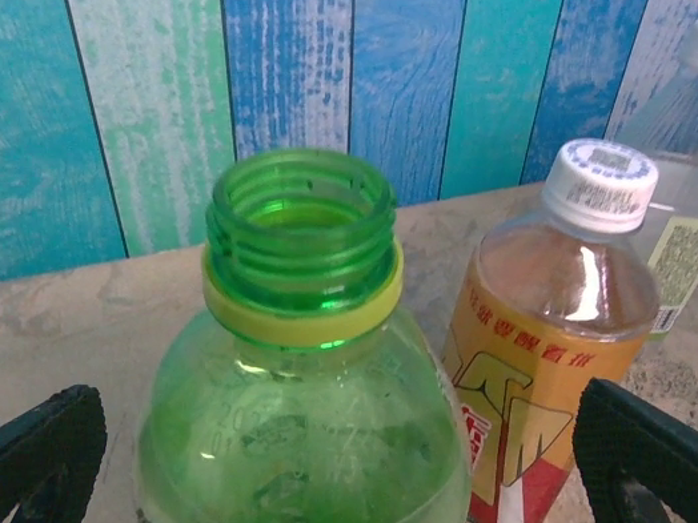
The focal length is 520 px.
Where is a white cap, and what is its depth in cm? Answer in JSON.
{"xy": [601, 182], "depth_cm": 14.9}
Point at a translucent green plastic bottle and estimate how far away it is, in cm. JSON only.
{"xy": [301, 426], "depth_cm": 7.7}
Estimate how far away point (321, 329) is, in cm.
7.0
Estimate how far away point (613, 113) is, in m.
0.53
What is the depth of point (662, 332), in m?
0.31
